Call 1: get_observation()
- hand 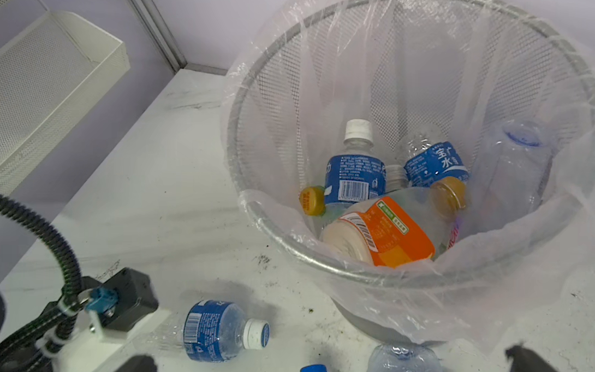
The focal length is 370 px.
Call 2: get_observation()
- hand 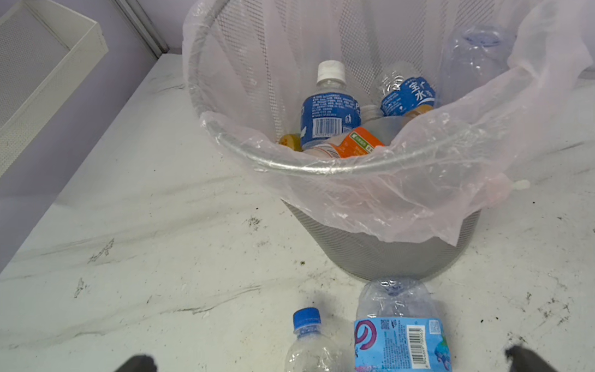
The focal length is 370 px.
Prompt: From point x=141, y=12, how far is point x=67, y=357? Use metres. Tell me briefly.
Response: 0.63 meters or so.

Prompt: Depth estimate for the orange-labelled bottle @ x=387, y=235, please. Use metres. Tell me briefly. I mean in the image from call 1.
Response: Approximately 0.33 meters.

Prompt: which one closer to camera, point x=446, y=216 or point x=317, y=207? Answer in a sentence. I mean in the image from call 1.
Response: Point x=446, y=216 is closest.

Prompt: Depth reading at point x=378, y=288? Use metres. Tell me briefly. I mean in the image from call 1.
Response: About 0.20 meters.

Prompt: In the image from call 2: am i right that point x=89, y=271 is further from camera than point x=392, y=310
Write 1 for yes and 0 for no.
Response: 1

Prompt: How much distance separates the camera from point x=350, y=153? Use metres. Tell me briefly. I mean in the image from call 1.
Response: Somewhere near 0.38 meters.

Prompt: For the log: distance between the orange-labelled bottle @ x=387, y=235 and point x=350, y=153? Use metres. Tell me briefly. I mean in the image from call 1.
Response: Close to 0.10 meters.

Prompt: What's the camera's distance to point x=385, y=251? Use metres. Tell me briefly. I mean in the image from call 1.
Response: 0.31 meters, roughly.

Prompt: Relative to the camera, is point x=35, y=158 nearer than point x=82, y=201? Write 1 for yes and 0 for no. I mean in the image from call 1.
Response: 1

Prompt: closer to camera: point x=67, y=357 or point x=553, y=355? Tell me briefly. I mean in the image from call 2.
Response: point x=553, y=355

